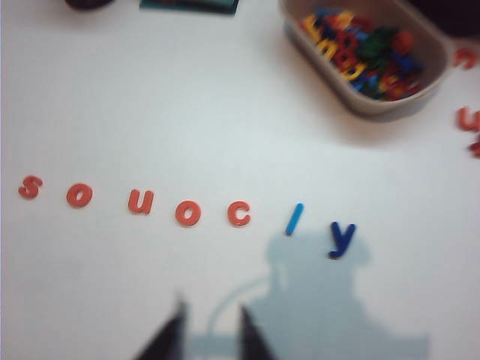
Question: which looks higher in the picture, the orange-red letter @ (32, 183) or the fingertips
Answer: the orange-red letter @ (32, 183)

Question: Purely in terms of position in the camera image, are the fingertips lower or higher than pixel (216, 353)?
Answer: higher

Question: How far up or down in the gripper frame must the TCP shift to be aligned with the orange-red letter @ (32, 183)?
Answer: down: 111 mm

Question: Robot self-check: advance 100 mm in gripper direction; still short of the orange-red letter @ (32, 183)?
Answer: yes

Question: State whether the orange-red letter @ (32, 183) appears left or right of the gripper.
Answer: left

